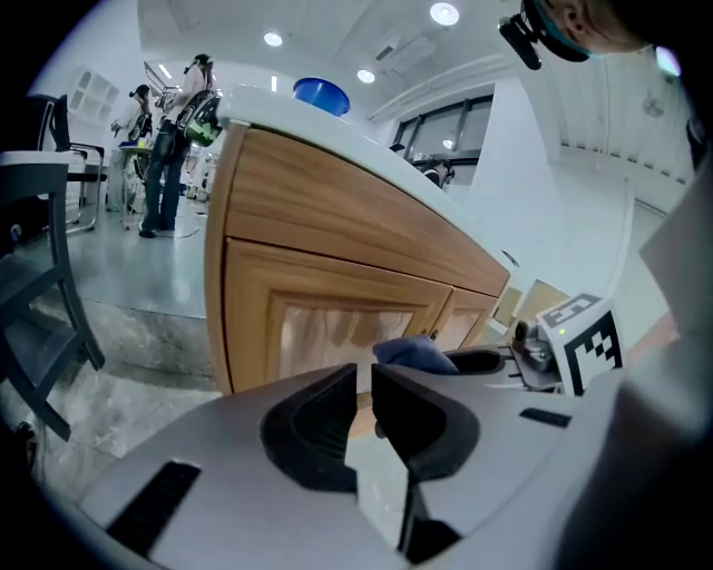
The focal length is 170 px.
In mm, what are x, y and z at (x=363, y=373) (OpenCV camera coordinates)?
(7, 133, 235)

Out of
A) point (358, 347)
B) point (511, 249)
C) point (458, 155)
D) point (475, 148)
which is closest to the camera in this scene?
point (358, 347)

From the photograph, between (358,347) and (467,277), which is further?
(467,277)

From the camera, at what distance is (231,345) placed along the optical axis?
12.4cm

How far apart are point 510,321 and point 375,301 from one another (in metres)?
2.48

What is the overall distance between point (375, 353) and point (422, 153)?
5.05 meters

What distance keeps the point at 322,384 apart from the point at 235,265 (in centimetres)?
9.7

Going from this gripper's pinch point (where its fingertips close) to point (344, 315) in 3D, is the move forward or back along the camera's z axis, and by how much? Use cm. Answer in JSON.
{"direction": "forward", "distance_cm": 6.4}

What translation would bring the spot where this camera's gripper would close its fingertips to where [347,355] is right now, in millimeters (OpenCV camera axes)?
(-23, 37, 95)

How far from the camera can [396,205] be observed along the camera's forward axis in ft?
0.44

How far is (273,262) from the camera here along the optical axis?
4.48 inches

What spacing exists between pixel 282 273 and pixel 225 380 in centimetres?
13.5

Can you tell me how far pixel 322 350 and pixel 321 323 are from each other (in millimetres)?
40

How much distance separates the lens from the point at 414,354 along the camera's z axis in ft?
0.50

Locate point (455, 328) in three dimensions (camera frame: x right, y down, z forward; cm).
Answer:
(20.8, 9.6, 33.0)

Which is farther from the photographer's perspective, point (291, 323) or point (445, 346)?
point (445, 346)

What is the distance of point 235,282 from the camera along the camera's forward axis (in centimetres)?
10.7

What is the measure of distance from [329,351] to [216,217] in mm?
169

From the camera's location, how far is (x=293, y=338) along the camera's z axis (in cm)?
15.9

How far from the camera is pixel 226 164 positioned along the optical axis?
72mm

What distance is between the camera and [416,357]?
0.493 feet

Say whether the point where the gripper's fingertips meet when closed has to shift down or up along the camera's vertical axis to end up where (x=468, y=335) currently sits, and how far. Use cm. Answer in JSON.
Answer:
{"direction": "down", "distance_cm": 8.6}

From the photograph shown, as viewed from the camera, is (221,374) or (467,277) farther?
(467,277)

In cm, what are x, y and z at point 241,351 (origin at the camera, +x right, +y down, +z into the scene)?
(-10.8, 6.2, 13.1)

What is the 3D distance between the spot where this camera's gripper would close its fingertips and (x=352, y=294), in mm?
67

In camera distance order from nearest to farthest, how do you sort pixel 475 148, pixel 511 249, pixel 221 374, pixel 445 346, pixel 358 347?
1. pixel 221 374
2. pixel 358 347
3. pixel 445 346
4. pixel 511 249
5. pixel 475 148

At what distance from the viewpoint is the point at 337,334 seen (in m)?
0.18
